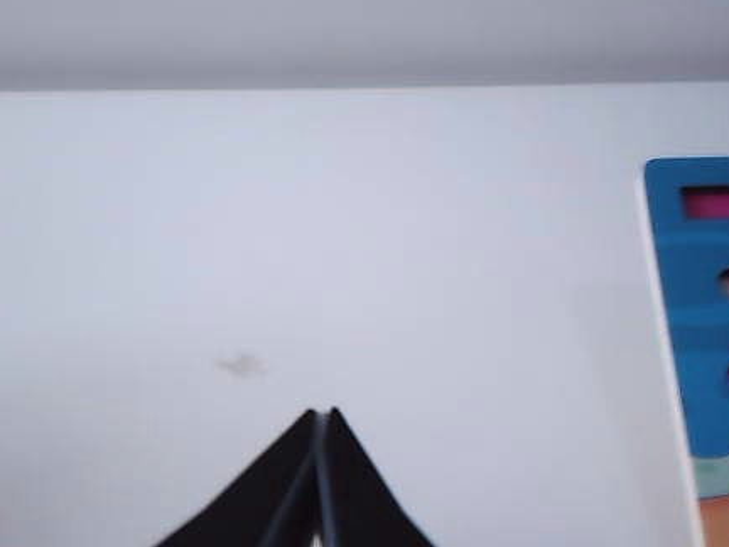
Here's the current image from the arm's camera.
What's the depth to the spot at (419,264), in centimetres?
34.5 centimetres
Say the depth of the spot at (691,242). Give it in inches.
10.1 inches
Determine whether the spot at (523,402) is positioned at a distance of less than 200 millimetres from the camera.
no
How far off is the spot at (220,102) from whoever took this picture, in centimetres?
47.5 centimetres
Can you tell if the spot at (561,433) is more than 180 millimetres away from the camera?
yes
